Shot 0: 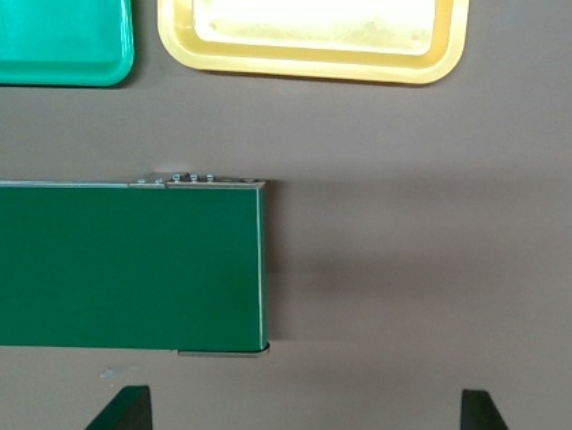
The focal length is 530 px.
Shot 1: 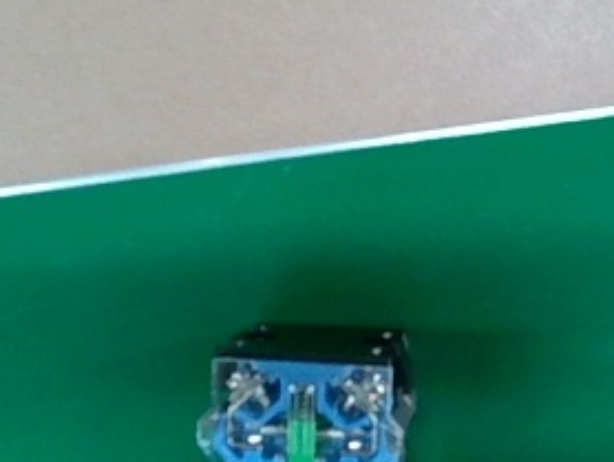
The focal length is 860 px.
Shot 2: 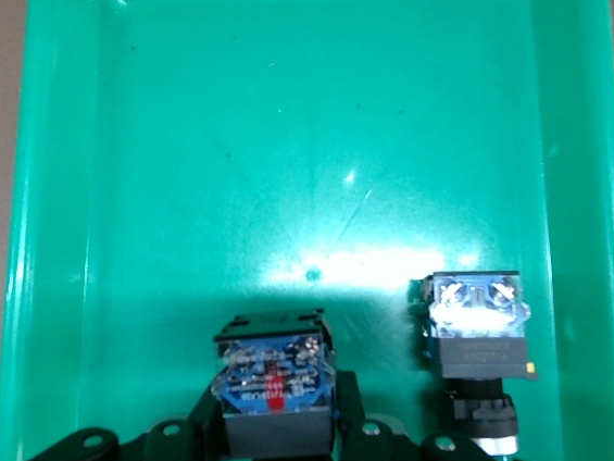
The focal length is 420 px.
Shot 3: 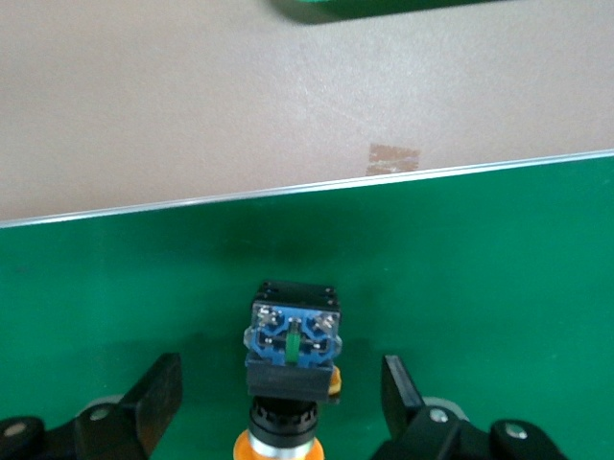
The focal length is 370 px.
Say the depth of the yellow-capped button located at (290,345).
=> 0.129 metres.
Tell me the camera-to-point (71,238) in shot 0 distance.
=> 0.480 metres.
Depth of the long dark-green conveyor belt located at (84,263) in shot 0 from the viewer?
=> Estimated at 0.484 metres.
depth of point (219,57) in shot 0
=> Close to 0.467 metres.
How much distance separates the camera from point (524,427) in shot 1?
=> The depth is 0.172 metres.
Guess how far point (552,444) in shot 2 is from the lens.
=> Approximately 0.173 metres.
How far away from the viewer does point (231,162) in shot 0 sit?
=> That's 0.516 metres.
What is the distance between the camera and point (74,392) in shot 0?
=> 0.602 metres.
